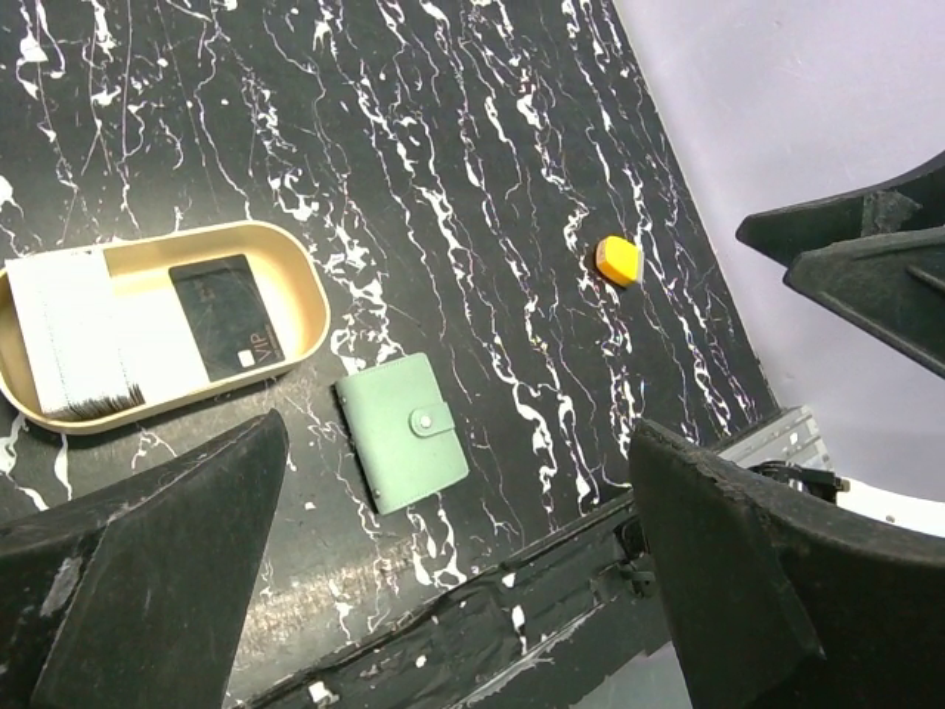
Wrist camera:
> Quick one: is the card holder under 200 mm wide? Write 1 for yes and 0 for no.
1
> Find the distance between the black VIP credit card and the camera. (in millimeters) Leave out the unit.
402
